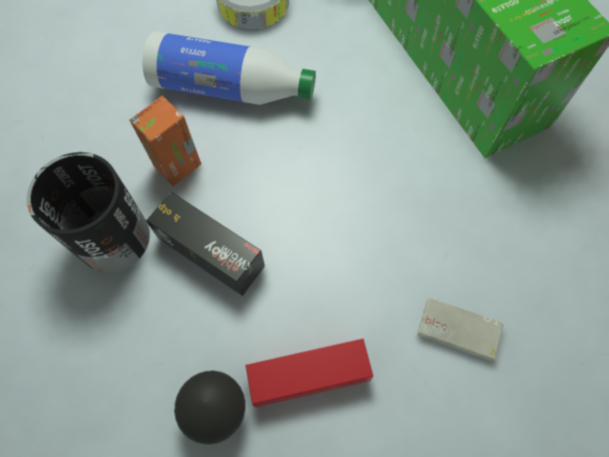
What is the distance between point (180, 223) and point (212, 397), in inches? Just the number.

6.2

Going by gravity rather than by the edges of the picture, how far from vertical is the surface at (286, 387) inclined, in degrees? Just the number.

90

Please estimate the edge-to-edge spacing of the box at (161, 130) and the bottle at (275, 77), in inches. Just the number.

2.1

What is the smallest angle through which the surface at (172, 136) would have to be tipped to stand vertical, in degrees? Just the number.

0

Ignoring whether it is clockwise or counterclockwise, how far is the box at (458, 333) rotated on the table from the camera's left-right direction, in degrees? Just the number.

20

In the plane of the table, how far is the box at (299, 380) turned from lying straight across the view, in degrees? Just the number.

12

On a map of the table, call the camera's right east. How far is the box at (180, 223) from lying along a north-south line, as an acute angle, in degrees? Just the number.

54

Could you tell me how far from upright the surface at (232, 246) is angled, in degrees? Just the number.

90

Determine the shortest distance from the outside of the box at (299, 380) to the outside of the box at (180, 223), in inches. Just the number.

2.6

